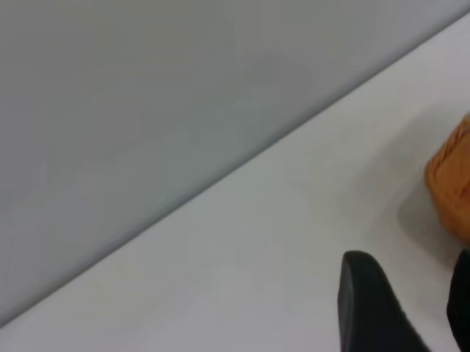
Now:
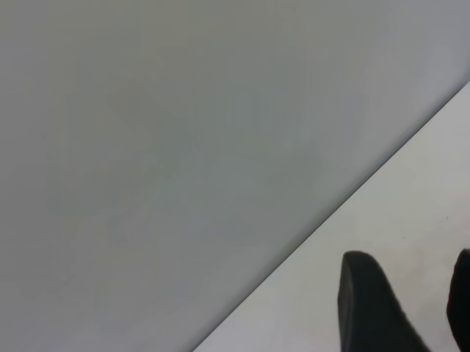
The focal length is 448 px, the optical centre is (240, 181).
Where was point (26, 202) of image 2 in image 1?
[86, 22]
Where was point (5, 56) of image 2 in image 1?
out of view
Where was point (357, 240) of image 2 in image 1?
[364, 125]
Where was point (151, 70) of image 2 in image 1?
out of view
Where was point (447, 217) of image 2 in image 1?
[451, 115]
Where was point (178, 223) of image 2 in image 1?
[210, 75]
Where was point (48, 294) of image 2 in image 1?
[91, 116]
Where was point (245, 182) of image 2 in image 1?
[275, 49]
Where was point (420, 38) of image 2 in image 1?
out of view
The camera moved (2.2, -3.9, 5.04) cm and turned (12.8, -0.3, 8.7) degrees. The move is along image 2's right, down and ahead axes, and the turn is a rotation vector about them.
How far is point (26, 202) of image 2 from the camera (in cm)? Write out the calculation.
In image 1: (86, 22)
Lens distortion: small
Corrected for the turn = (86, 22) rotated by (-12.8, 0.3, -8.7) degrees = (82, 151)
Parallax in x = 82 − 26 = 56 px
Pixels from centre = 82 − 240 = -158 px
Depth = (focal length × move right − pixels from centre × move ahead) ÷ parallax = (448 × 2.2 − (-158) × 5.04) ÷ 56 = (985.6 − (-796.32)) ÷ 56 = 1781.92 ÷ 56 = 31.8 cm
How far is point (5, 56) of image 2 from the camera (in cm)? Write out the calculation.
In image 1: out of view, so can't triangulate
Depth by eye ≈ 26.7 cm
